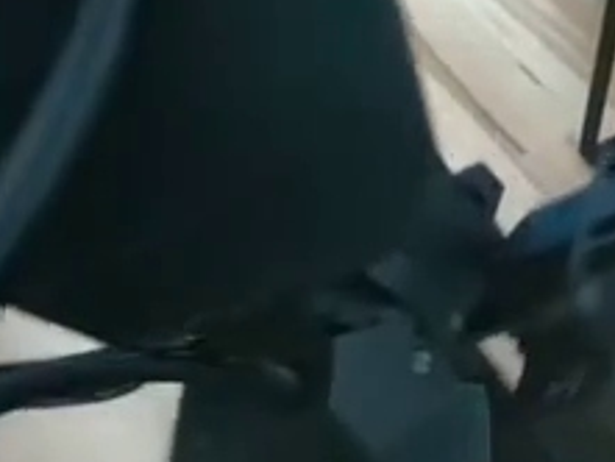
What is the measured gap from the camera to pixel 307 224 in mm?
115

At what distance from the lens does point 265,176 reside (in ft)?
0.373

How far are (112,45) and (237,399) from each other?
3.29 inches

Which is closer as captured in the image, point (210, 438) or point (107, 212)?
point (107, 212)

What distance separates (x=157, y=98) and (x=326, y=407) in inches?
2.90

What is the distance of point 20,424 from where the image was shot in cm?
39.9

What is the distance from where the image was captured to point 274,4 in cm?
11.1

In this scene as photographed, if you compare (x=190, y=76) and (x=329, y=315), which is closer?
(x=190, y=76)

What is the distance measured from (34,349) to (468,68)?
0.265m

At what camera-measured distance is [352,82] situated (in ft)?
0.370

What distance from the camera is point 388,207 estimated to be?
116 millimetres

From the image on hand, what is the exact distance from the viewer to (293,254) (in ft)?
0.381

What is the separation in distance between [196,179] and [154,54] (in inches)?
0.60

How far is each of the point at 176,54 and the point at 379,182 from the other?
28mm

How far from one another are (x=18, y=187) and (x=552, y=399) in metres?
0.136

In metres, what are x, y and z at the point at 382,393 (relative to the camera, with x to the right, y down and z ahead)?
(0.015, 0.031, 0.173)

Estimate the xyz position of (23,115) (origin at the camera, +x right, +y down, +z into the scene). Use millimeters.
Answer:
(-31, -13, 111)

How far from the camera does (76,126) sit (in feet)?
0.353

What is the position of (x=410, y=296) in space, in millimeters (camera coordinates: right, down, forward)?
(22, 14, 192)

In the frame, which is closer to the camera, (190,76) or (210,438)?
(190,76)

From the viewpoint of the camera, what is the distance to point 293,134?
11.3 centimetres
